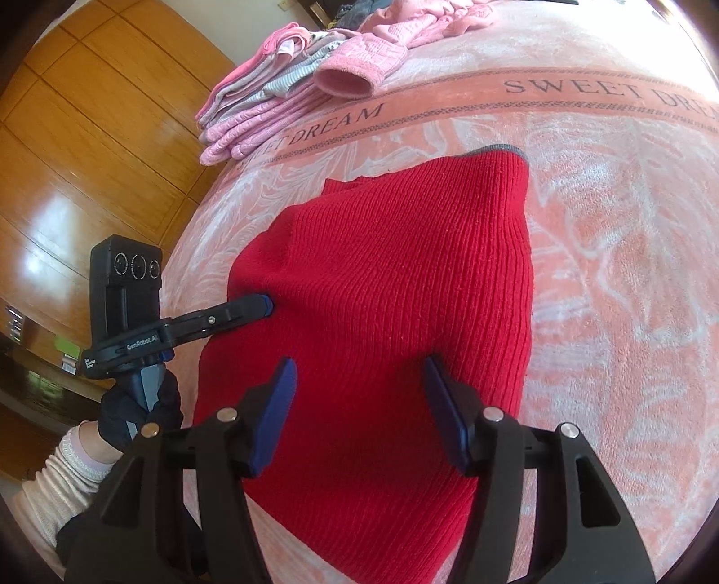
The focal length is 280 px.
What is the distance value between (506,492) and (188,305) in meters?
0.44

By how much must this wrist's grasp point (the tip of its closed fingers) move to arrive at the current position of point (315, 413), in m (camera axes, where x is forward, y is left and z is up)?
(0.003, 0.025, -0.025)

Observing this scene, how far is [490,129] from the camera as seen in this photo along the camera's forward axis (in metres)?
0.20

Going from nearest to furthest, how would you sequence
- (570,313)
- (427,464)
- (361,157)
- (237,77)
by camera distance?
(427,464) → (570,313) → (361,157) → (237,77)

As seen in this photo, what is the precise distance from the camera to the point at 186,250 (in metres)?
0.53

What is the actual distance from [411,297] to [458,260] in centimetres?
2.7

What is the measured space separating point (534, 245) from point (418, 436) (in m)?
0.13

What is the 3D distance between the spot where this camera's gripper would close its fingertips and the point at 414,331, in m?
0.03

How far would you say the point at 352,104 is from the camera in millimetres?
384

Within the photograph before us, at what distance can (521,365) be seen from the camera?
0.10 metres

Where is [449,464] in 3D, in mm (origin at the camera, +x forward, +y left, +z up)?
(89, -35, -67)

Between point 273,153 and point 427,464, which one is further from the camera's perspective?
point 273,153

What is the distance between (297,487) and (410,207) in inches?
6.88

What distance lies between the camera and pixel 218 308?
0.17m

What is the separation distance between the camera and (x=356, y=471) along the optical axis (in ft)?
0.36

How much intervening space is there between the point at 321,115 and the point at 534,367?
518mm

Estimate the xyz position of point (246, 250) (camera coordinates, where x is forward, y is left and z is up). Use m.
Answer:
(0.249, 0.111, 0.042)

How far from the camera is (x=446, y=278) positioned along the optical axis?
11.8cm

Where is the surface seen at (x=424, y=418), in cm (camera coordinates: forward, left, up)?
(10.3, -2.6, -5.1)

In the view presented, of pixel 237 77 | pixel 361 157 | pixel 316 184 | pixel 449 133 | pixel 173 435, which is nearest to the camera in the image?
pixel 173 435

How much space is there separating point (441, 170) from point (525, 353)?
0.413ft

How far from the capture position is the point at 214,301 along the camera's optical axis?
0.32m

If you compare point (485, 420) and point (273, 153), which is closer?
point (485, 420)

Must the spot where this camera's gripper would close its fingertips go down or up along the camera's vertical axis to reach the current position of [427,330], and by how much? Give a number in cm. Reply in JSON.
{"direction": "up", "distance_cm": 2.1}

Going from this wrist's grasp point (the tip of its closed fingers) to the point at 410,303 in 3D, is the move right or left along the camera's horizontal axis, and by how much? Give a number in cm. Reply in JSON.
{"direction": "right", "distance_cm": 2.1}

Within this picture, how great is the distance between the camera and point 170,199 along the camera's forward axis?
1380 mm
